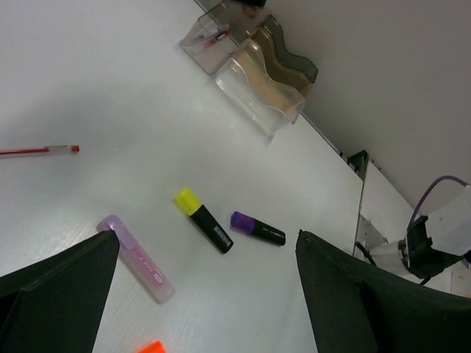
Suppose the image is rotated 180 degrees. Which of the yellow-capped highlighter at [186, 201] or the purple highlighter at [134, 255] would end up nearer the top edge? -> The purple highlighter.
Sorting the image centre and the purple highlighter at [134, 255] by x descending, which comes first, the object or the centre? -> The centre.
